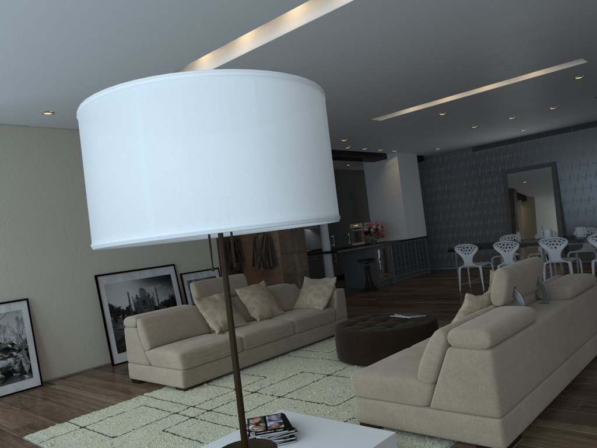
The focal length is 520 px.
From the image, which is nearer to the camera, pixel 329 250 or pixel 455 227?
pixel 329 250

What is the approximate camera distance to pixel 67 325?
6216mm

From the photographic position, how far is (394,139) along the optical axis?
10321 millimetres

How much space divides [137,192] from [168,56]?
3637 mm

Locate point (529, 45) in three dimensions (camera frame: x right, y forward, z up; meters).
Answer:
(2.39, 5.36, 1.85)

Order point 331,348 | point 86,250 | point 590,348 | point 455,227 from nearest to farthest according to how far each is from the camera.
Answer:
point 590,348 → point 331,348 → point 86,250 → point 455,227

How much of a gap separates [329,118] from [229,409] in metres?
4.80

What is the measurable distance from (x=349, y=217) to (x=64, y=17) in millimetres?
11322

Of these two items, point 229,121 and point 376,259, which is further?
point 376,259

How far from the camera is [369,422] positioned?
3.38 meters

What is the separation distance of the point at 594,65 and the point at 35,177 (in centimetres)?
695

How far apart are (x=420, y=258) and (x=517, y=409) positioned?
9.84m

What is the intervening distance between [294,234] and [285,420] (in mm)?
6350

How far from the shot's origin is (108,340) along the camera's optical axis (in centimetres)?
640

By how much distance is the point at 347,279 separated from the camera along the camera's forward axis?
11765 millimetres

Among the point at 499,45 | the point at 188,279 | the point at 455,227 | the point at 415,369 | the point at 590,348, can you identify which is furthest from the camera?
the point at 455,227

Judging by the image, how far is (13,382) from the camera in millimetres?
5571

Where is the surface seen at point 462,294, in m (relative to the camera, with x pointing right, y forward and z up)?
(2.79, 8.83, -1.20)

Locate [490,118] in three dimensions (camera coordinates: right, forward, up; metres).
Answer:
(3.42, 9.21, 1.89)

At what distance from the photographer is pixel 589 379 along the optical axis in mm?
3872

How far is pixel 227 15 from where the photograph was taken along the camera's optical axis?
3798 mm

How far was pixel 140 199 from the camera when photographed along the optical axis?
1.18 metres

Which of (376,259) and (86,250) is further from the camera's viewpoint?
(376,259)
